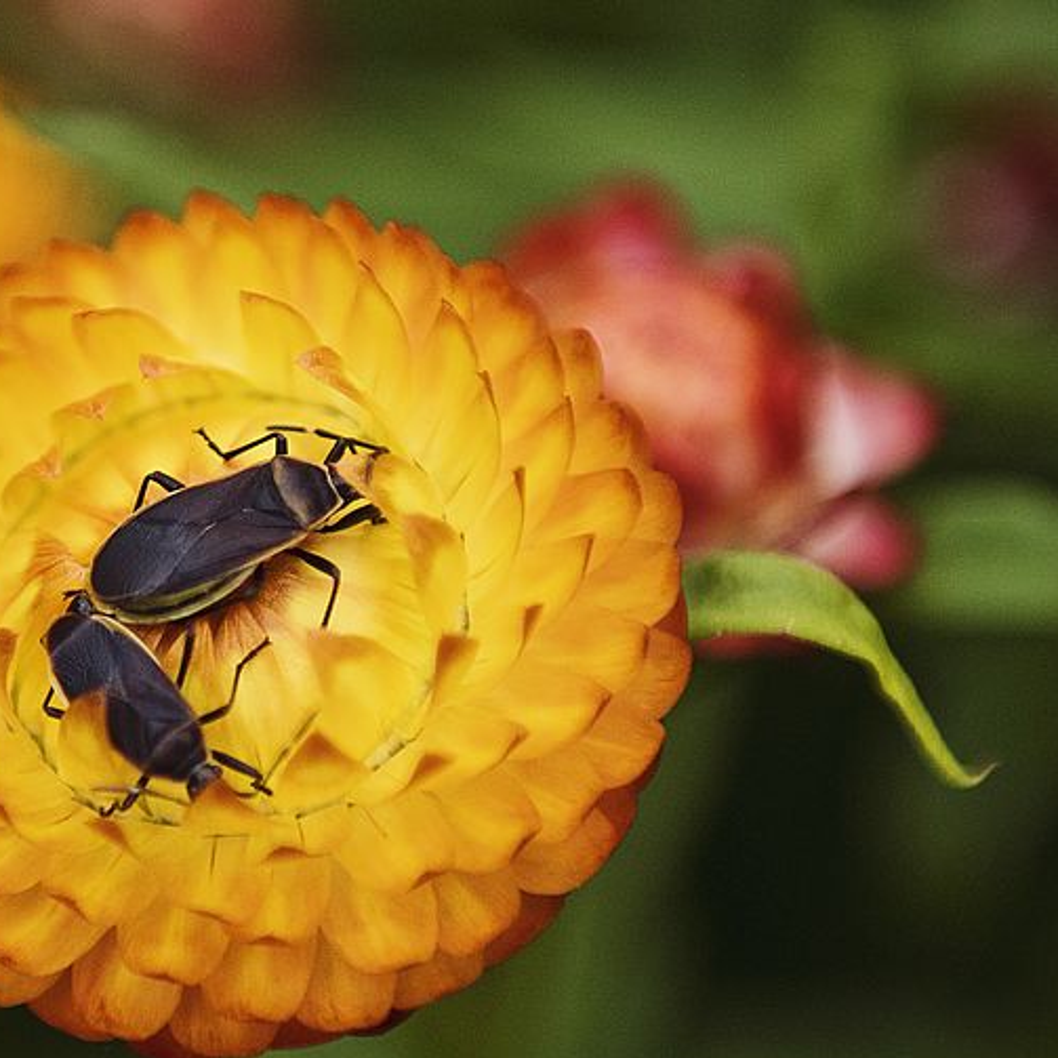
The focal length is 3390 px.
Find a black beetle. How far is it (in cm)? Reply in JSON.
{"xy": [228, 531], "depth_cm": 14.9}
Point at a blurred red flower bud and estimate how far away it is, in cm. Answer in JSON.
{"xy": [730, 381], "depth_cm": 16.3}
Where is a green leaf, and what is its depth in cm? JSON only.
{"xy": [1056, 579], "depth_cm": 16.7}
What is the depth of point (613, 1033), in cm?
21.9
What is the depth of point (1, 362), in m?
0.15
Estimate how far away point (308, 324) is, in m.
0.15
